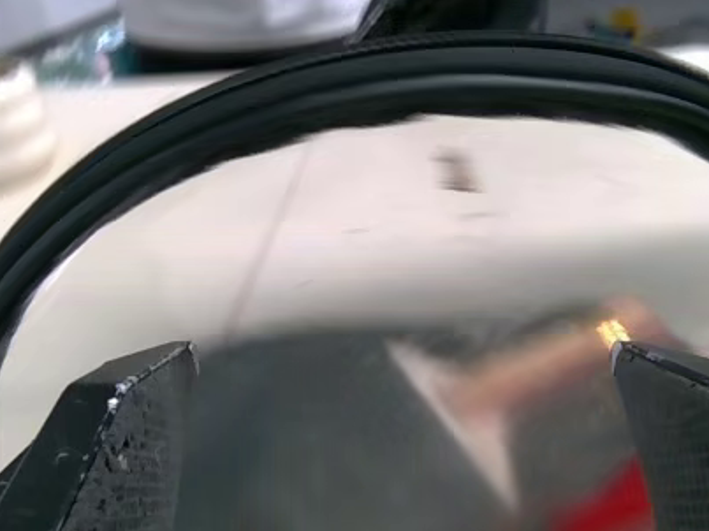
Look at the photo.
Q1. The spot at (146,20) is how far from the spot at (298,83)?
A. 33.5 in
B. 19.7 in
A1. A

Q2. Please report the distance between the lens and the spot at (189,396).
A. 1.7 in
B. 3.8 in
C. 2.5 in
D. 5.8 in
A2. B

Q3. I'm trying to tell which is farther from the camera, the spot at (146,20) or the spot at (43,512).
A. the spot at (146,20)
B. the spot at (43,512)
A3. A

